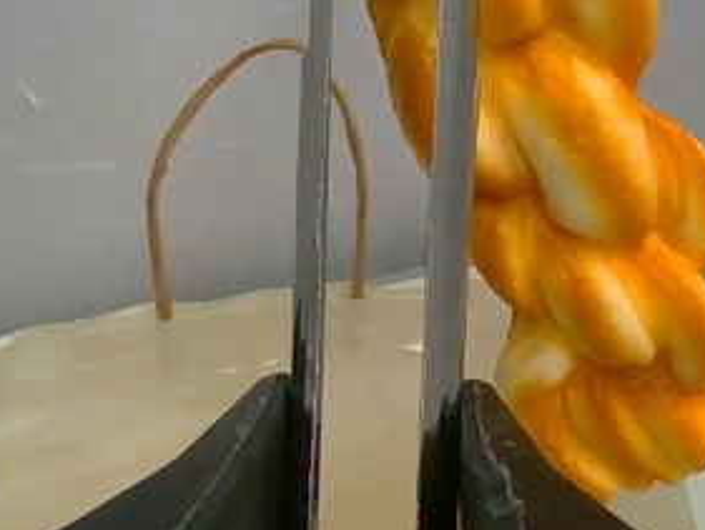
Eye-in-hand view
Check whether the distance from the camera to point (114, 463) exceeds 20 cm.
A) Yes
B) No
A) Yes
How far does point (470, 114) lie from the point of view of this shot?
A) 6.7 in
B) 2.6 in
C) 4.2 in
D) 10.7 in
A) 6.7 in
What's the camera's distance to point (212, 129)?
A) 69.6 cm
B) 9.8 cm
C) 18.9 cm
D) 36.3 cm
A) 69.6 cm
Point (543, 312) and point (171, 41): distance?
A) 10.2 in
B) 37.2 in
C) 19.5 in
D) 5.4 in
C) 19.5 in
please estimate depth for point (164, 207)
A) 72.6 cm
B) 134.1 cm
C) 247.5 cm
A) 72.6 cm
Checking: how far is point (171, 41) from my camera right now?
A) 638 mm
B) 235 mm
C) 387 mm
A) 638 mm
